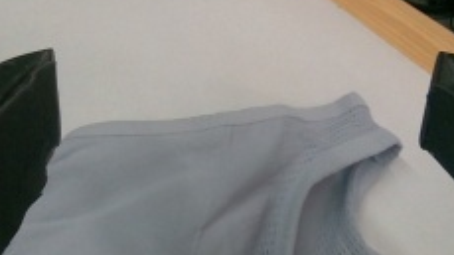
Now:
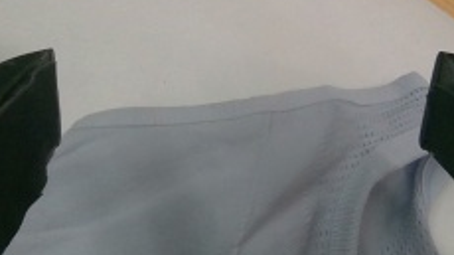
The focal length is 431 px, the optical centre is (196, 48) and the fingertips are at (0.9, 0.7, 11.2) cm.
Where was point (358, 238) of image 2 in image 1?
[297, 227]
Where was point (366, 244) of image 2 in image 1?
[304, 232]
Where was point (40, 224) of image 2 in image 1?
[41, 215]
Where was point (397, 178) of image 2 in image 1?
[334, 180]
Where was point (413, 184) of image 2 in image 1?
[346, 185]
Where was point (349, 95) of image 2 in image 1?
[298, 112]
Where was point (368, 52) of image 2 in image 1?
[315, 75]
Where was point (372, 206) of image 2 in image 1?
[311, 202]
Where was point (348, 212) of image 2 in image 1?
[291, 207]
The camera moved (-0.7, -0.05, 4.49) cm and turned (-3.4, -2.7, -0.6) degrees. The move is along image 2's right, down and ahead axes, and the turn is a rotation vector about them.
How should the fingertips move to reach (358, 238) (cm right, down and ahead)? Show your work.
In image 1: (297, 227)
Lens distortion: small
With the camera's turn undone = (297, 227) rotated by (3.4, 2.7, 0.6) degrees = (314, 201)
Shift in x = 314 - 358 = -44 px
Pixels from centre = 314 - 196 = 118 px
Depth = (focal length * move right - pixels from centre * move ahead) / shift = (431 * (-0.7) - 118 * 4.49) / (-44) = (-301.7 - 529.82) / (-44) = -831.52 / (-44) = 18.9 cm
Right of the camera = (x - centre x) * depth / focal length = (358 - 196) * 18.9 / 431 = 7.1 cm
Down from the camera = (y - centre y) * depth / focal length = (238 - 48) * 18.9 / 431 = 8.3 cm
From the fingertips = (right, down, depth) - fingertips = (7.1, 8.3, 18.9) - (0.9, 0.7, 11.2) = (6.2, 7.6, 7.7) cm
Between the fingers? no
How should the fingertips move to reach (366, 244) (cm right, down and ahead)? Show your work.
In image 1: (304, 232)
Lens distortion: small
With the camera's turn undone = (304, 232) rotated by (3.4, 2.7, 0.6) degrees = (321, 206)
Shift in x = 321 - 366 = -45 px
Pixels from centre = 321 - 196 = 125 px
Depth = (focal length * move right - pixels from centre * move ahead) / shift = (431 * (-0.7) - 125 * 4.49) / (-45) = (-301.7 - 561.25) / (-45) = -862.95 / (-45) = 19.2 cm
Right of the camera = (x - centre x) * depth / focal length = (366 - 196) * 19.2 / 431 = 7.6 cm
Down from the camera = (y - centre y) * depth / focal length = (244 - 48) * 19.2 / 431 = 8.7 cm
From the fingertips = (right, down, depth) - fingertips = (7.6, 8.7, 19.2) - (0.9, 0.7, 11.2) = (6.7, 8.0, 8.0) cm
Between the fingers? no
